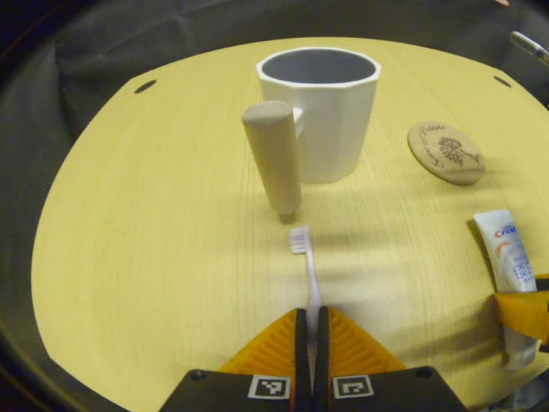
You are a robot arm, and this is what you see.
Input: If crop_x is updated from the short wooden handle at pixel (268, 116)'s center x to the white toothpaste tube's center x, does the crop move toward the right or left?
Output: Right.
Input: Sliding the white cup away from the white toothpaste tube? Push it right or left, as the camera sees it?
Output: Left.
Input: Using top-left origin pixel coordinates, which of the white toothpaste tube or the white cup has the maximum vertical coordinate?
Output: The white toothpaste tube.
